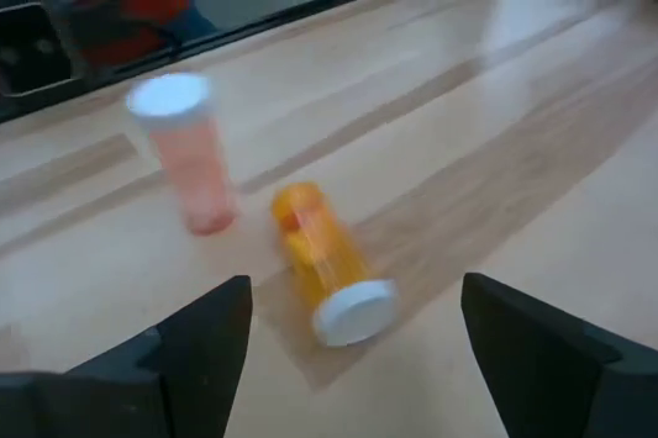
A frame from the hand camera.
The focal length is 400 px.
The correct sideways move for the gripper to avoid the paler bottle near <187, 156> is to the right.
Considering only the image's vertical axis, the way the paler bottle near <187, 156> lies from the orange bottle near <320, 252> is up.
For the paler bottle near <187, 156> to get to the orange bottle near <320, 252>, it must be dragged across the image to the right.
